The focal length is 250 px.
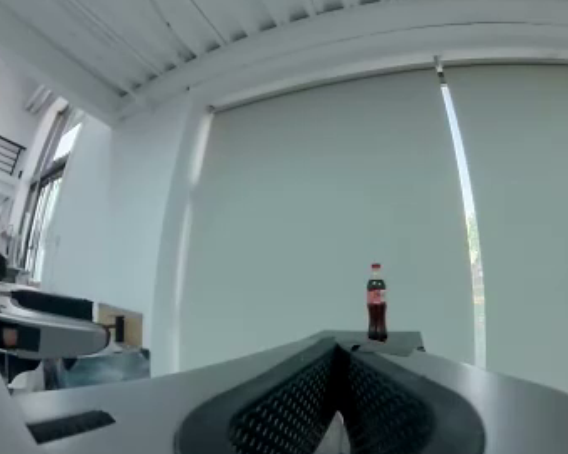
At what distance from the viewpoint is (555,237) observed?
0.760 metres

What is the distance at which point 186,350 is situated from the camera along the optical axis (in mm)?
1527

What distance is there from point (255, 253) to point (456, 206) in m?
1.097

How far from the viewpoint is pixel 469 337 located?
0.880m

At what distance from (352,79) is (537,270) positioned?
5.011 ft

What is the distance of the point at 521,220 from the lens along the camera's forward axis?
85.7 centimetres

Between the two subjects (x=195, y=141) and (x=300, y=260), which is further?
(x=195, y=141)

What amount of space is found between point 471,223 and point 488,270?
9.26 inches

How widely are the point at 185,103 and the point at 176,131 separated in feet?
0.867

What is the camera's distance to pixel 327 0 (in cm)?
124.1

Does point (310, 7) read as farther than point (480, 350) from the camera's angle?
Yes

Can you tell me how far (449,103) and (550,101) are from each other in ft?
2.085

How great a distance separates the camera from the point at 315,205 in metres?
1.353

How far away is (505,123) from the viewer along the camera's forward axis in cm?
96.3

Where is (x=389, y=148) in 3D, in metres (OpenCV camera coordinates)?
(0.557, -0.427, 1.237)

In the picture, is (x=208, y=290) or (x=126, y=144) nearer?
(x=208, y=290)

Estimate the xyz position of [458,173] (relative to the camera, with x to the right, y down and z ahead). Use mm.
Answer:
(855, -266, 1044)

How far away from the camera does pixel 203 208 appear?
172.0 centimetres

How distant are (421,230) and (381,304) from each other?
22.52 inches

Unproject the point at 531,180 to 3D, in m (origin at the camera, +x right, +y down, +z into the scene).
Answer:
(1.198, -0.224, 0.856)

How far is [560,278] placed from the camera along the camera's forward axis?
717 mm
